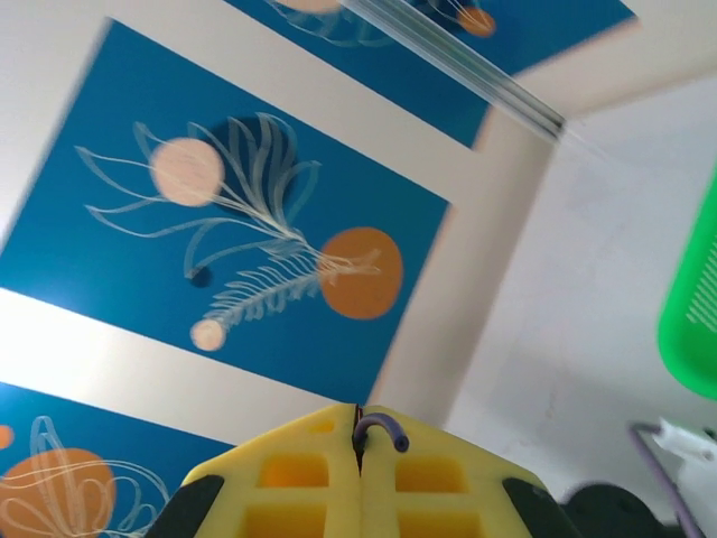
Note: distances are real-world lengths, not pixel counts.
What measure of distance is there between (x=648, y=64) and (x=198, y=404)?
0.853m

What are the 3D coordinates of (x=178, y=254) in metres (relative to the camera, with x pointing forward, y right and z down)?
(0.678, -0.274, -0.022)

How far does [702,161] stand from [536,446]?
0.424m

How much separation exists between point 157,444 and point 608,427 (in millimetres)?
644

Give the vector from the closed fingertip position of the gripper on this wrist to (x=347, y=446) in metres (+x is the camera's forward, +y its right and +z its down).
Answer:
(-0.022, -0.003, -0.004)

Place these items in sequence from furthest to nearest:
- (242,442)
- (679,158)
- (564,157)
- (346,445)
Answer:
(564,157) > (242,442) > (679,158) > (346,445)

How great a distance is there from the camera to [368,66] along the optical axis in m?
0.751

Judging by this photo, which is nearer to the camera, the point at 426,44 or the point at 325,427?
the point at 325,427

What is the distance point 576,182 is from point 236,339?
62.0 cm

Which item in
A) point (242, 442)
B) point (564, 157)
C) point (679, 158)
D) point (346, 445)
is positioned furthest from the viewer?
point (564, 157)

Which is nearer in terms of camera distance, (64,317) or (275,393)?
(64,317)

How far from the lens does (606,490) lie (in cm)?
28.0

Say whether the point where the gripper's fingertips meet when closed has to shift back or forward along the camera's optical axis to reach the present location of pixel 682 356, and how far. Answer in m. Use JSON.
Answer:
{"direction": "forward", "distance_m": 0.296}

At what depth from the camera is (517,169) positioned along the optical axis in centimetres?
86.5

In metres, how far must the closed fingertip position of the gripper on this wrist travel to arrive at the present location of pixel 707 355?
0.438

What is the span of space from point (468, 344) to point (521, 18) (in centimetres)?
55.9

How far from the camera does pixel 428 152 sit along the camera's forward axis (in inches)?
31.45

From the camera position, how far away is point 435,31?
2.473 feet

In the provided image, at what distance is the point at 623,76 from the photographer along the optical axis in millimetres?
677

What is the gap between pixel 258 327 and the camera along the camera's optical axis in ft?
2.377

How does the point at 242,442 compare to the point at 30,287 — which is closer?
the point at 30,287

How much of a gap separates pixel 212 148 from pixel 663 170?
2.130ft

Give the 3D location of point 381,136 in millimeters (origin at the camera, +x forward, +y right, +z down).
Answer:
(768, 44, -232)

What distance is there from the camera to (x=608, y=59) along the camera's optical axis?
657 mm

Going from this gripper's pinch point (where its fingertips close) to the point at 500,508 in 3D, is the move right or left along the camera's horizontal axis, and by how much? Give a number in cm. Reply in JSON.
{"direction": "right", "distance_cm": 1.8}

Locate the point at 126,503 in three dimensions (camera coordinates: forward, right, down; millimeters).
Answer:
(684, -361, 368)

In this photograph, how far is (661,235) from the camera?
0.555 metres
